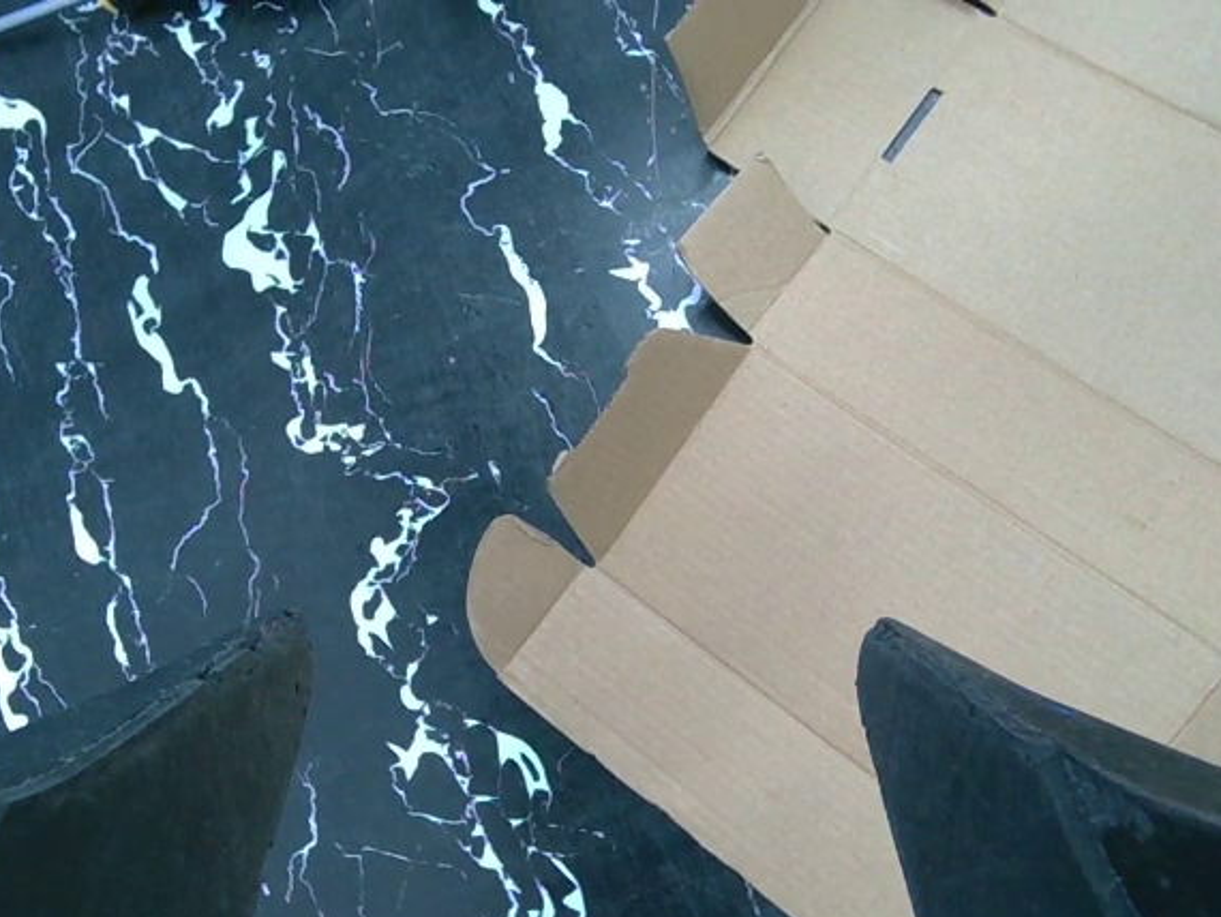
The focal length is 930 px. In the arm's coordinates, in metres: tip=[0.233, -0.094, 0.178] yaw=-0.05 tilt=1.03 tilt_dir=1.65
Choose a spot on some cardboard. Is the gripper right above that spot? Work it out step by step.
Cardboard: at (1102, 247)
Going straight down, the gripper lands at: (683, 645)
Gap right in the picture ≈ 0.135 m
Gap up in the picture ≈ 0.126 m
Picture right, in the arm's axes = (cos(yaw), sin(yaw)) = (cos(-0.05), sin(-0.05)) = (0.999, -0.050)
Picture up, in the arm's axes = (-sin(yaw), cos(yaw)) = (0.050, 0.999)
Move = gap right × picture right + gap up × picture up = 0.135 × (0.999, -0.050) + 0.126 × (0.050, 0.999) = (0.141, 0.119) m
New position = tip + move = (0.233, -0.094) + (0.141, 0.119) = (0.374, 0.025) m
Length of the move = √(0.141² + 0.119²) = 0.185 m
Lined up (within 0.02 m)? 0.185 ≥ 0.02, so no
